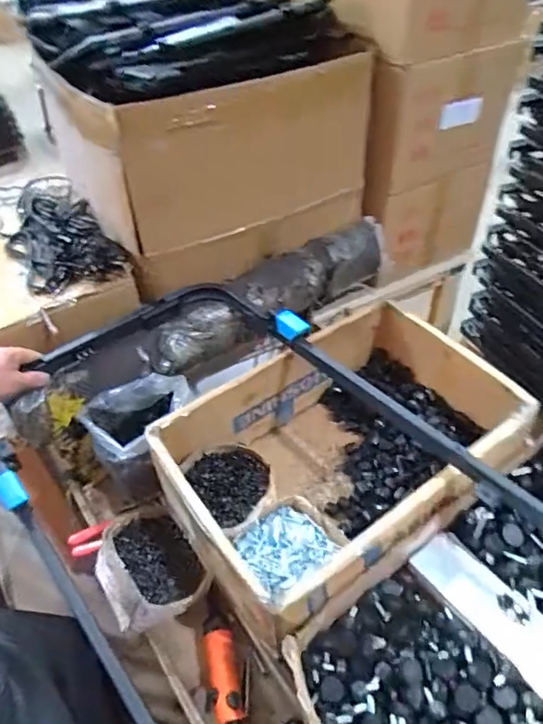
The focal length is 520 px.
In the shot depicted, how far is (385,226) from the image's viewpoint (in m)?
1.259

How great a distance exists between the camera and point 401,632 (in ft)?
2.180

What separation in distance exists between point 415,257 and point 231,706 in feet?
3.492

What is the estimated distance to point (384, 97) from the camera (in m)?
1.060

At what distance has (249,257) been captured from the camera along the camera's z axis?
109.1 cm

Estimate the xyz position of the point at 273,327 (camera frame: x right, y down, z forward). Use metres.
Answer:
(0.004, -0.059, 0.907)

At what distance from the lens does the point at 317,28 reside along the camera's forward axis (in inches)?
39.75

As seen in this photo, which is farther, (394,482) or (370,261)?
(370,261)

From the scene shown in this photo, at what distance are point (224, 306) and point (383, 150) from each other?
51.5 cm

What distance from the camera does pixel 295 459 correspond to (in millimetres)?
964

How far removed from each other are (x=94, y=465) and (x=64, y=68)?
2.335ft

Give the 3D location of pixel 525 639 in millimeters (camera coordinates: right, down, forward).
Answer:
(319, 349, 658)

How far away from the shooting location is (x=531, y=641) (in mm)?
656

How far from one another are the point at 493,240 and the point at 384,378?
36.03 inches

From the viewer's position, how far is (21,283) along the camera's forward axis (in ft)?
3.152

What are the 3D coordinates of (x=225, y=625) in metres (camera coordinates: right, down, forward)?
(-0.070, 0.401, 0.797)

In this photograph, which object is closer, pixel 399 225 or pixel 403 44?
pixel 403 44

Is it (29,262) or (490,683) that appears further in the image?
(29,262)

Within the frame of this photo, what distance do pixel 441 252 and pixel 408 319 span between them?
1.624ft

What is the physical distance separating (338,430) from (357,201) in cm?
50.7

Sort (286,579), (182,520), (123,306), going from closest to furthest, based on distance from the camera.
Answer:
(286,579)
(182,520)
(123,306)

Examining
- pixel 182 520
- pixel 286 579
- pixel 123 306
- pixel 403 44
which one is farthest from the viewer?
pixel 403 44

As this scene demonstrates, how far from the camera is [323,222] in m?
1.132
